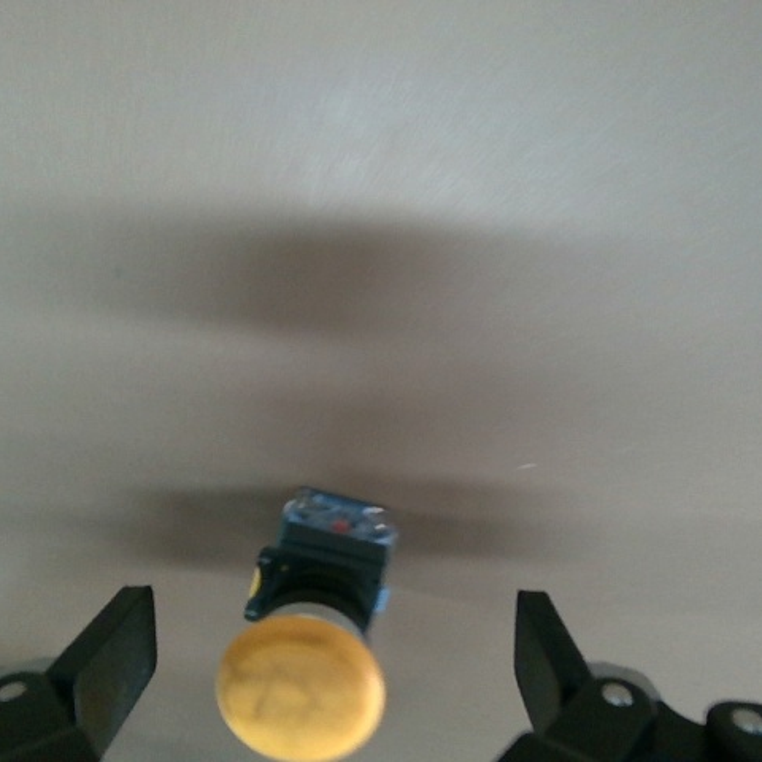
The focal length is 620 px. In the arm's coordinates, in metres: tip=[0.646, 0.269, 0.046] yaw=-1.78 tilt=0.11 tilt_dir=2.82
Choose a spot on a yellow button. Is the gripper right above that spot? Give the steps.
Yellow button: at (302, 686)
Going straight down, the gripper lands at: (341, 607)
Offset right in the image ~ -0.007 m
Offset up in the image ~ -0.002 m
Image right, in the arm's axes = (cos(yaw), sin(yaw)) = (cos(-1.78), sin(-1.78)) = (-0.208, -0.978)
Image up, in the arm's axes = (-sin(yaw), cos(yaw)) = (0.978, -0.208)
Move = offset right * image right + offset up * image up = -0.007 * (-0.208, -0.978) + (-0.002) * (0.978, -0.208) = (0.000, 0.007) m
Goal = tip + move = (0.646, 0.269) + (0.000, 0.007) = (0.646, 0.276) m
Length of the move = sqrt(0.000**2 + 0.007**2) = 0.007 m
Lined up (within 0.02 m)? 0.007 < 0.02, so yes
